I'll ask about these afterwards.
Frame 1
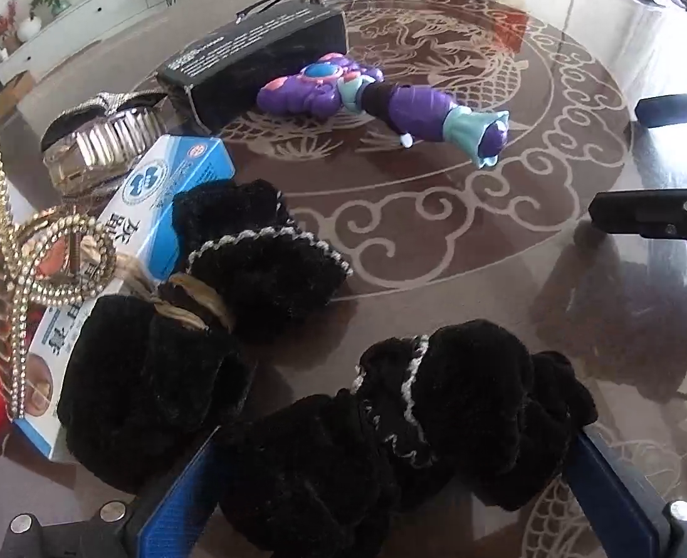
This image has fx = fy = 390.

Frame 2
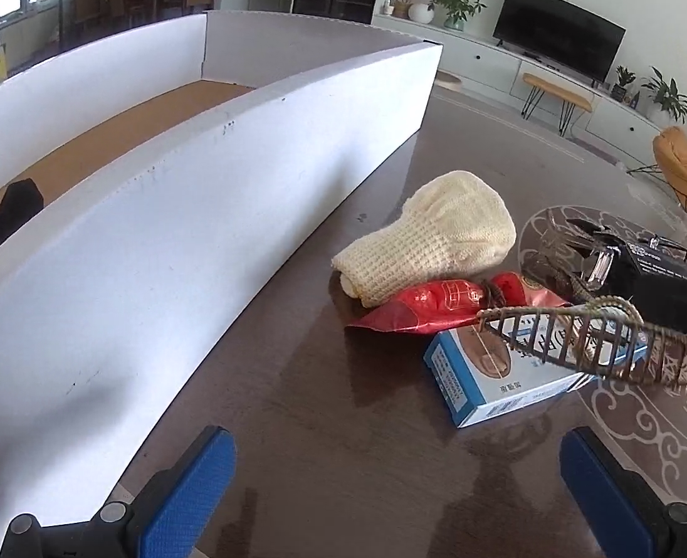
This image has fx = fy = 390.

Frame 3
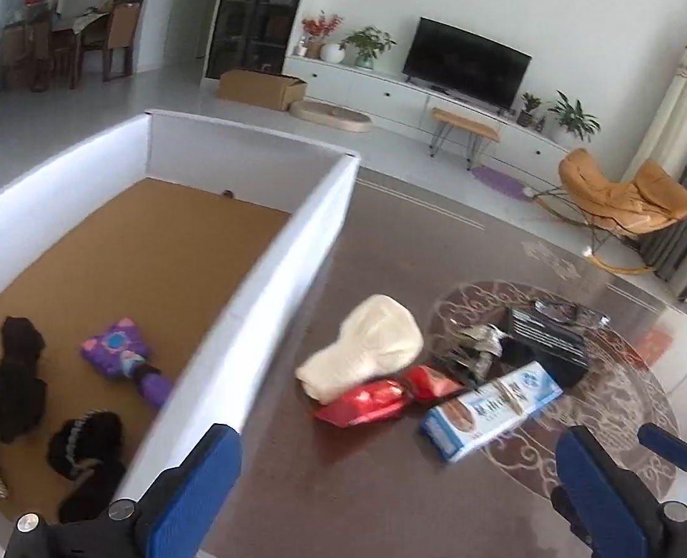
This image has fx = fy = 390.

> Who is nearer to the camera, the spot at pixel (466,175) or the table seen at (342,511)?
The table seen at (342,511).
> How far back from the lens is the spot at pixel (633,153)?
Around 90.2 in.
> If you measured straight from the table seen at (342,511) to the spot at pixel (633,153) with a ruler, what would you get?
Around 128.6 in.
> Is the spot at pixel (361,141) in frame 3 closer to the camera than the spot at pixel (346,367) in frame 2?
No.
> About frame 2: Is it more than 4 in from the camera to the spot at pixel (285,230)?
Yes.
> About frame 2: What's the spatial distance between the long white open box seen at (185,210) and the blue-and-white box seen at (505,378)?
Around 5.5 in.
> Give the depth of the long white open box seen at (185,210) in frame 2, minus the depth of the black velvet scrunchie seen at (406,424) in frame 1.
1.0 in.
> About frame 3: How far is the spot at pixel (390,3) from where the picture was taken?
Around 94.8 in.
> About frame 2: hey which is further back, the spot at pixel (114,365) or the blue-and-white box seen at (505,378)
The blue-and-white box seen at (505,378).
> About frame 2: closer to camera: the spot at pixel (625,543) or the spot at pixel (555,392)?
The spot at pixel (625,543).
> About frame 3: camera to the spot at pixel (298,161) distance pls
Around 16.6 in.
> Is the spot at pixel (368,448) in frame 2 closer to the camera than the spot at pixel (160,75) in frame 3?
Yes.
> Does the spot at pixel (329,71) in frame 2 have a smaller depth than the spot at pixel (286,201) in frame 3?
Yes.
